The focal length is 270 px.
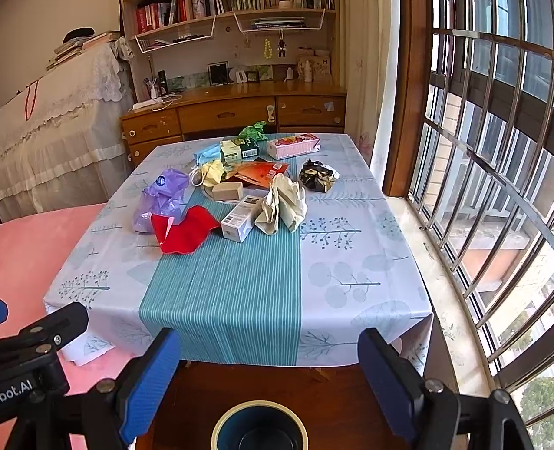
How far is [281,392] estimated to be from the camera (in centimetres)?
79.4

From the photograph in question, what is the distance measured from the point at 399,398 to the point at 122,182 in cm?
165.8

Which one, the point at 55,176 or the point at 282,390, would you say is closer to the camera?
the point at 282,390

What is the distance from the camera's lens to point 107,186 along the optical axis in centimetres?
130.6

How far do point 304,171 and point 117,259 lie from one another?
39.3 cm

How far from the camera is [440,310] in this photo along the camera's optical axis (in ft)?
2.217

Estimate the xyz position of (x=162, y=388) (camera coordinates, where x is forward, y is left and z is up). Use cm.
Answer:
(8.4, 4.6, -6.4)

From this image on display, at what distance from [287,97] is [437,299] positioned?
41.43 inches

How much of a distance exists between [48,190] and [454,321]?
2.167m

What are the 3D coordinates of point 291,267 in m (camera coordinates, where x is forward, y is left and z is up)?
(0.385, -0.022, -0.062)

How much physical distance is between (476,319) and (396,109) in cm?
82.1

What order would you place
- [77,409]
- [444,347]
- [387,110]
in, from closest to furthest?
[77,409] < [444,347] < [387,110]

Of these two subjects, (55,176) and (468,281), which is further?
(55,176)

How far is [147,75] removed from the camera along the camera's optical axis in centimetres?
132.9

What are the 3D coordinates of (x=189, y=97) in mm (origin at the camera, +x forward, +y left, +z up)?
(1262, 460, 697)

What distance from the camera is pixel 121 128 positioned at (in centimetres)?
129.5

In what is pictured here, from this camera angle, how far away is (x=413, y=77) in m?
0.820

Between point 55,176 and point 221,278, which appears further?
point 55,176

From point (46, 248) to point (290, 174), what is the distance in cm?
83.6

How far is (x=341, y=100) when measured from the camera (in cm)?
116.1

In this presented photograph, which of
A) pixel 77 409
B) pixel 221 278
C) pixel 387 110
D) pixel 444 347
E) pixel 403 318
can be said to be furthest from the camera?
pixel 387 110

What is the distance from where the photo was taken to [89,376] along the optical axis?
0.374 metres

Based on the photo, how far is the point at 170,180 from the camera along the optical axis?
478 millimetres
